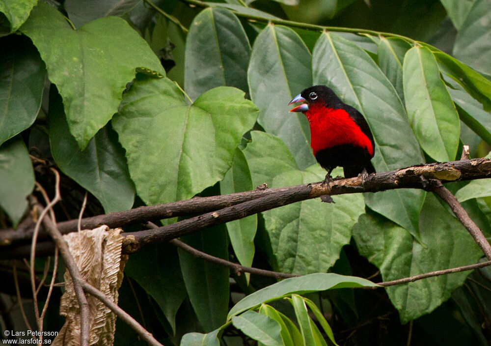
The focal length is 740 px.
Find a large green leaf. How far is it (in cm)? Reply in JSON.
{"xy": [380, 119], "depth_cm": 57.7}
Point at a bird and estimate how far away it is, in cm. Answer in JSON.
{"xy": [336, 132], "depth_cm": 58.6}
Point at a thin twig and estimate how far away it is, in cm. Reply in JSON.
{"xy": [226, 262], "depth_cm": 50.8}
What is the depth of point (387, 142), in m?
0.570
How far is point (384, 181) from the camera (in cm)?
45.9
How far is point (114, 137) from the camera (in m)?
0.532
